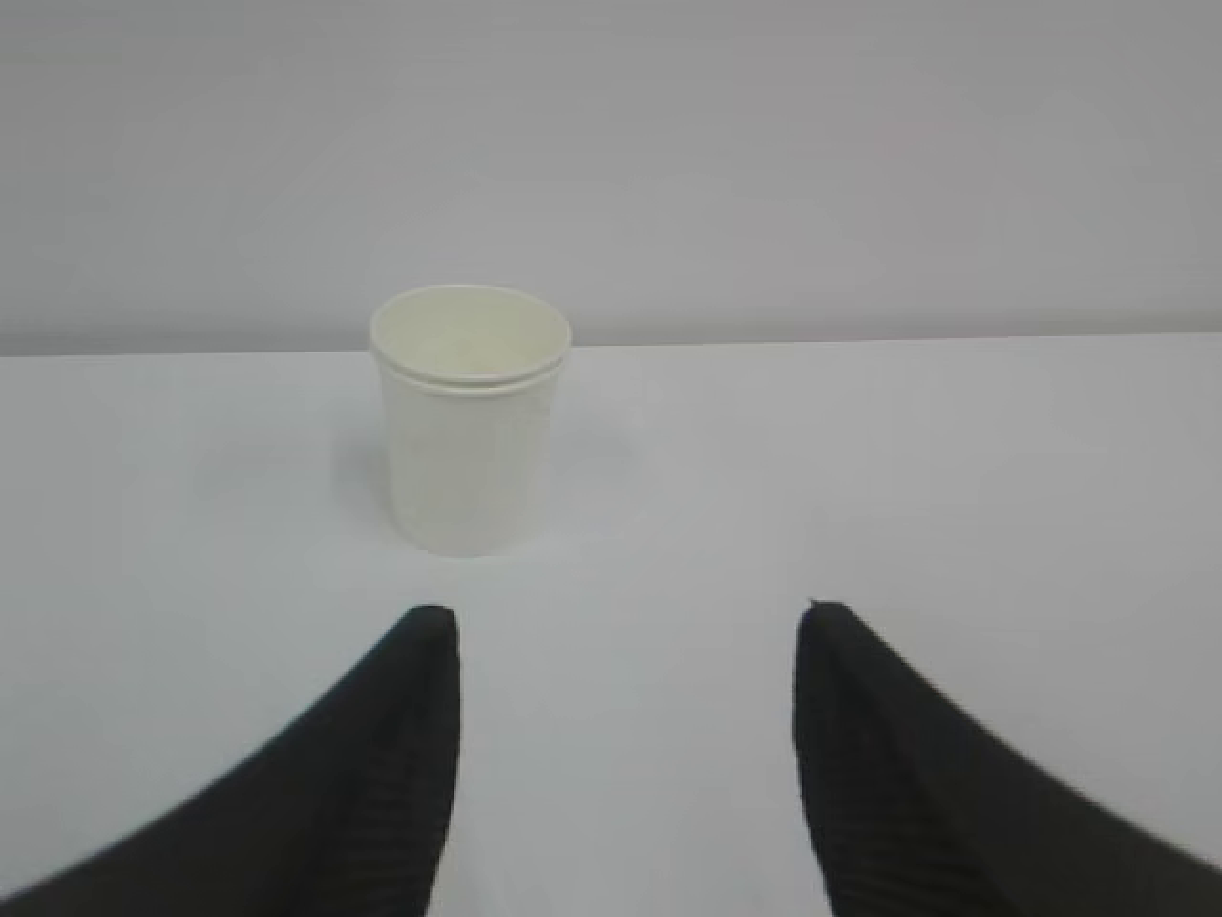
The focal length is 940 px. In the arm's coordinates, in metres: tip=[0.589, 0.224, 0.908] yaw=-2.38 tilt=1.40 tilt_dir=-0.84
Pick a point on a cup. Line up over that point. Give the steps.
Cup: at (470, 419)
Spot straight below the gripper: below the picture
Offset right in the picture ≈ -0.038 m
Offset up in the picture ≈ 0.184 m
Picture right, in the arm's axes = (cos(yaw), sin(yaw)) = (cos(-2.38), sin(-2.38)) = (-0.724, -0.690)
Picture up, in the arm's axes = (-sin(yaw), cos(yaw)) = (0.690, -0.724)
Move = offset right × picture right + offset up × picture up = -0.038 × (-0.724, -0.690) + 0.184 × (0.690, -0.724) = (0.154, -0.107) m
Target = tip + move = (0.589, 0.224) + (0.154, -0.107) = (0.743, 0.117) m
Distance to move = √(0.154² + (-0.107)²) = 0.188 m
Lined up before the move (within 0.02 m)? 0.188 ≥ 0.02, so no
